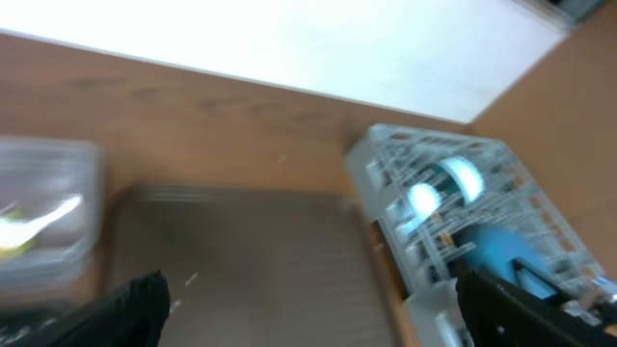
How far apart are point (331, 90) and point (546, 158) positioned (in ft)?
2.038

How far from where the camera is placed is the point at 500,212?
798mm

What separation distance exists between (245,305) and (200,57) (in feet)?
1.570

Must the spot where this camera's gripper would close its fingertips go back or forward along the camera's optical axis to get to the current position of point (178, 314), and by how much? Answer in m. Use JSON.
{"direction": "forward", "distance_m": 0.281}

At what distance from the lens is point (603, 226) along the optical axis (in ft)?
2.437

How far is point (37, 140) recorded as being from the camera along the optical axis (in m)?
0.425

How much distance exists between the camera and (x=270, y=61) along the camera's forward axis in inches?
26.49

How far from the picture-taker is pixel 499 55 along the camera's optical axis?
83.1cm

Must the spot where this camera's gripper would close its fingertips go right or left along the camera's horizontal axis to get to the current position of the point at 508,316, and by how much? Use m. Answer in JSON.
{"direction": "right", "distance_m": 0.046}

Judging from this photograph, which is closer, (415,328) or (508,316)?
(508,316)

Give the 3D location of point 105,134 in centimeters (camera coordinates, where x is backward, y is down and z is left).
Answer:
(-47.4, -6.1, 31.4)

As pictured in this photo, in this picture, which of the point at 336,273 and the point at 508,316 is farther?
the point at 336,273

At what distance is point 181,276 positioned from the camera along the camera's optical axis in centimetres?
40.3

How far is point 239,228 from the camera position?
478 mm

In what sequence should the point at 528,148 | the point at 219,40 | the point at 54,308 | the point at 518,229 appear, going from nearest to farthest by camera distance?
the point at 54,308 → the point at 219,40 → the point at 518,229 → the point at 528,148

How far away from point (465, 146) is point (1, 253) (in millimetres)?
890

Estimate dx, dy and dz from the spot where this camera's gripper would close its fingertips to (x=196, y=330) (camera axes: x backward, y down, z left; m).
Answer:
(-0.279, 0.154, 0.137)

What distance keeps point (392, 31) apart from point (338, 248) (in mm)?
487

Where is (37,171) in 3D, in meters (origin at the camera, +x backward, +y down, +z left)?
(-0.385, -0.004, 0.341)

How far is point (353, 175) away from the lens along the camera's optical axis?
651 mm

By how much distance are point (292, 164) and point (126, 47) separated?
14.75 inches

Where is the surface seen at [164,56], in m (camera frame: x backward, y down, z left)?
(-0.604, -0.229, 0.285)

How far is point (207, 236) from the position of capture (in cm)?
45.0

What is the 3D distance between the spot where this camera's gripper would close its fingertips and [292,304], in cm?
38.1

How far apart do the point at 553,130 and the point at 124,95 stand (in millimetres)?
1023

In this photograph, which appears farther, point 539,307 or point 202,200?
point 202,200

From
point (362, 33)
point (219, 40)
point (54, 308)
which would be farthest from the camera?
point (362, 33)
